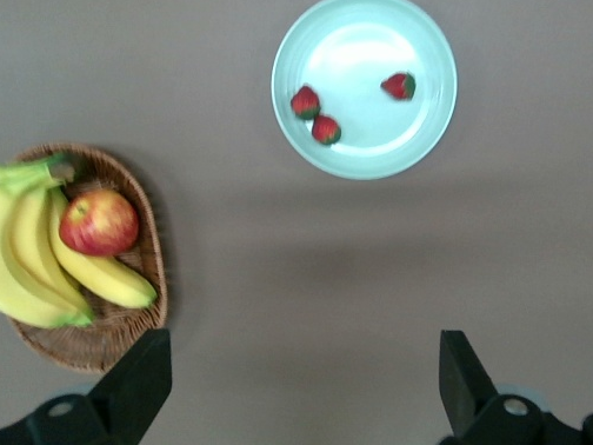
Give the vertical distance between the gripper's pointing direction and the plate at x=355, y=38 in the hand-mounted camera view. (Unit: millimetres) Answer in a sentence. For the arm to point straight at the plate at x=355, y=38, its up/down shift in the gripper's own frame is 173 mm up.
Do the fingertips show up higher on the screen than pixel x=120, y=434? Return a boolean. True.
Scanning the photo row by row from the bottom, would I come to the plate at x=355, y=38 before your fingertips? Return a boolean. False.
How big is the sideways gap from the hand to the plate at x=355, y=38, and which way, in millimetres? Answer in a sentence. To line the gripper up with the plate at x=355, y=38, it needs to move 32 mm to the right.
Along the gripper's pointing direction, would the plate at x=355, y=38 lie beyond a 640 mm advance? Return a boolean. False
